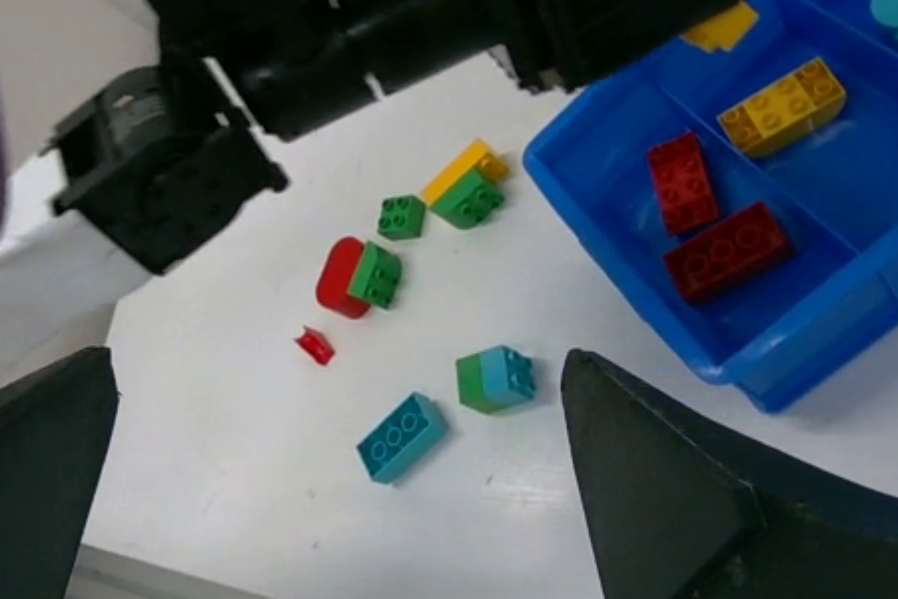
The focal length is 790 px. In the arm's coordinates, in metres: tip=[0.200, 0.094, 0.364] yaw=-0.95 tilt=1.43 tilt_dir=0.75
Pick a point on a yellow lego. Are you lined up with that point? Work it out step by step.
Yellow lego: at (795, 106)
Where the gripper would land, going straight down: (834, 572)
Gap right in the picture ≈ 0.050 m (measured in the arm's xy plane; from this camera angle, the point appears left of the landing spot)
Gap up in the picture ≈ 0.244 m
Picture right, in the arm's axes = (cos(yaw), sin(yaw)) = (cos(-0.95), sin(-0.95)) = (0.582, -0.813)
Picture up, in the arm's axes = (-sin(yaw), cos(yaw)) = (0.813, 0.582)
Move = gap right * picture right + gap up * picture up = 0.050 * (0.582, -0.813) + 0.244 * (0.813, 0.582) = (0.227, 0.101) m
Target = tip + move = (0.200, 0.094) + (0.227, 0.101) = (0.427, 0.195) m
Length of the move = sqrt(0.227^2 + 0.101^2) = 0.248 m
Lined up (within 0.02 m)? 0.248 >= 0.02, so no
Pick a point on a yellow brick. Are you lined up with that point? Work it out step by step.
Yellow brick: at (723, 30)
Where the gripper would land, going straight down: (834, 572)
Gap right in the picture ≈ 0.048 m (measured in the arm's xy plane; from this camera angle, the point appears left of the landing spot)
Gap up in the picture ≈ 0.200 m
Picture right, in the arm's axes = (cos(yaw), sin(yaw)) = (cos(-0.95), sin(-0.95)) = (0.582, -0.813)
Picture up, in the arm's axes = (-sin(yaw), cos(yaw)) = (0.813, 0.582)
Move = gap right * picture right + gap up * picture up = 0.048 * (0.582, -0.813) + 0.200 * (0.813, 0.582) = (0.191, 0.077) m
Target = tip + move = (0.200, 0.094) + (0.191, 0.077) = (0.391, 0.171) m
Length of the move = sqrt(0.191^2 + 0.077^2) = 0.206 m
Lined up (within 0.02 m)? 0.206 >= 0.02, so no
